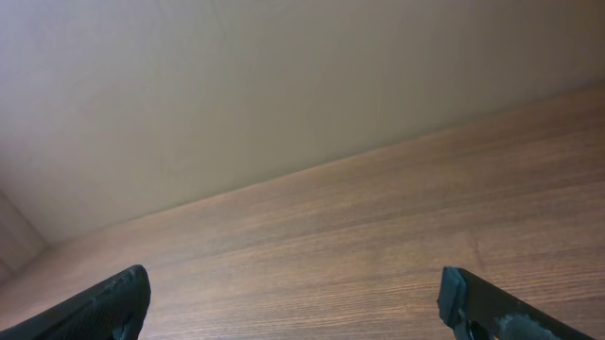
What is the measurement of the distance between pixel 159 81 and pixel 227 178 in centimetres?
25.3

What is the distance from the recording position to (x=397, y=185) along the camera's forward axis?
46.5 centimetres

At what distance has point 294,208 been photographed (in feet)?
1.74

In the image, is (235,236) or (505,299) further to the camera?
(235,236)

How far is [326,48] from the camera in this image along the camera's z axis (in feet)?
1.81

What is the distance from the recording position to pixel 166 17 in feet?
1.87

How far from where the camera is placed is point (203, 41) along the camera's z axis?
57.9 cm

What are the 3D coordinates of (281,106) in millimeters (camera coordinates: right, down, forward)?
(-37, -126, 615)

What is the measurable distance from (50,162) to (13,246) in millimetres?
292

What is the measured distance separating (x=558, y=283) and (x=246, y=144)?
55.3 centimetres

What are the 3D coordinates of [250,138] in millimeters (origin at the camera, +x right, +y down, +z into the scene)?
(-107, -66, 661)

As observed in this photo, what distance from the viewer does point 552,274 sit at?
0.26 metres

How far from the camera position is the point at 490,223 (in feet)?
1.08

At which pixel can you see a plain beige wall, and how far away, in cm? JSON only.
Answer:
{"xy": [236, 85], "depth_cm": 61.0}

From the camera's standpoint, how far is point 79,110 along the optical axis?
69.8cm

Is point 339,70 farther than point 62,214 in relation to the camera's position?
No

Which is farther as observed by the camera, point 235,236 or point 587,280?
point 235,236

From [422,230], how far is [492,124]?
27.8cm
